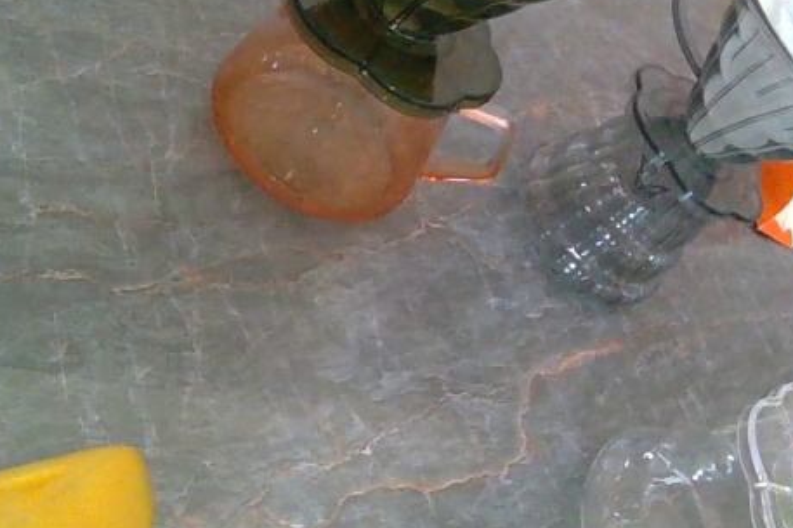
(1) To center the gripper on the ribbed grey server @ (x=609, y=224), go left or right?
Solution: Right.
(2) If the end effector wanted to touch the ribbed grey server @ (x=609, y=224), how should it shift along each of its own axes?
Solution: Right: 65 millimeters, then down: 80 millimeters, then forward: 252 millimeters.
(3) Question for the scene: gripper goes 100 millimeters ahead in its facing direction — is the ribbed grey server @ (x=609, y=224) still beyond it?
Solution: Yes.
